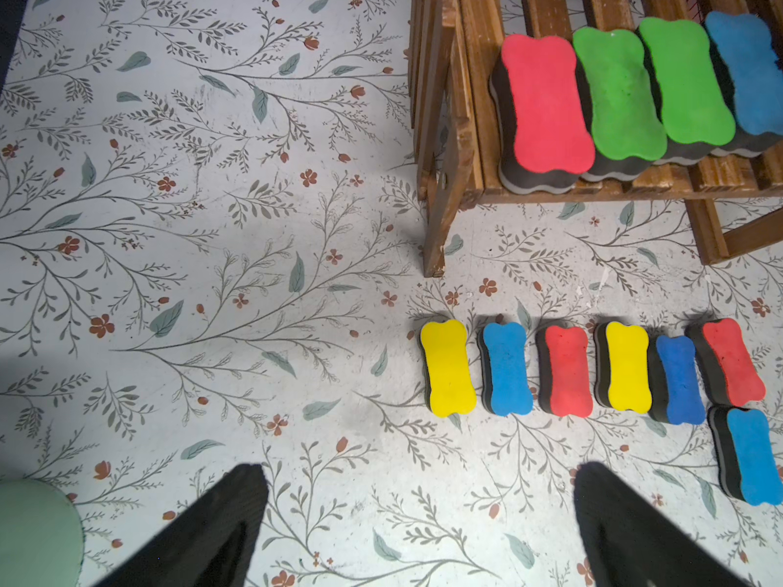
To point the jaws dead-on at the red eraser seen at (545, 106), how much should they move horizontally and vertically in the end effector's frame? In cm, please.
5.9 right, 9.1 up

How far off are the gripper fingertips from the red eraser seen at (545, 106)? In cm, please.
15.2

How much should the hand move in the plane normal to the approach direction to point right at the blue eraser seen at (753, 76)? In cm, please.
16.6 right, 10.4 up

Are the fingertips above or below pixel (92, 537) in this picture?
above

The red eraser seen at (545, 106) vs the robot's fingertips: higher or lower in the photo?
higher

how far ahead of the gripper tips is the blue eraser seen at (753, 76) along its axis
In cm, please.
12.6

